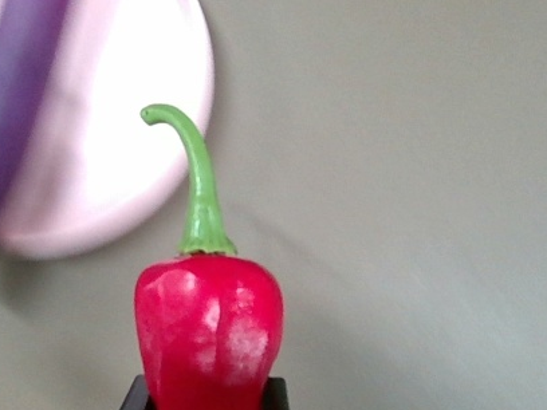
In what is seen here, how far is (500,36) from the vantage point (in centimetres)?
31.9

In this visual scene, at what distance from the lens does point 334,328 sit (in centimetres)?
30.6

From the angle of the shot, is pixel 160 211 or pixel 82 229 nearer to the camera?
pixel 82 229

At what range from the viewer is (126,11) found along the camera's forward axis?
0.291 metres

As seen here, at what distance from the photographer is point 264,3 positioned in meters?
0.307

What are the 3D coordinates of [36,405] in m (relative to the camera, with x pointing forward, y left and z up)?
(0.290, 0.139, -0.118)

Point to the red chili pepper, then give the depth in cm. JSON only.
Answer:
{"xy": [207, 359], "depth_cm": 12.8}

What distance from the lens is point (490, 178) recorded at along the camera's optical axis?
0.316 metres

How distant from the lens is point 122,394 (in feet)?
0.967

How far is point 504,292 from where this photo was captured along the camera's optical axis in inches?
12.40

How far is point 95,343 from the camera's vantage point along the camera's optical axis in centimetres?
29.4

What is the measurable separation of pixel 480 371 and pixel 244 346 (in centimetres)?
23.2

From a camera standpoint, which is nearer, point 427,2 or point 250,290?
point 250,290

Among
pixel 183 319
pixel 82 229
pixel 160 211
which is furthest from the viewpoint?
pixel 160 211

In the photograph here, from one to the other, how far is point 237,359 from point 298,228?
0.587ft

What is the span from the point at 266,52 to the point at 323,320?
0.160 meters

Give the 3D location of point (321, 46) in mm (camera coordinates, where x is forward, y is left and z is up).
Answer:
(310, -27, 92)

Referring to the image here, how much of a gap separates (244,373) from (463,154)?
0.756 ft
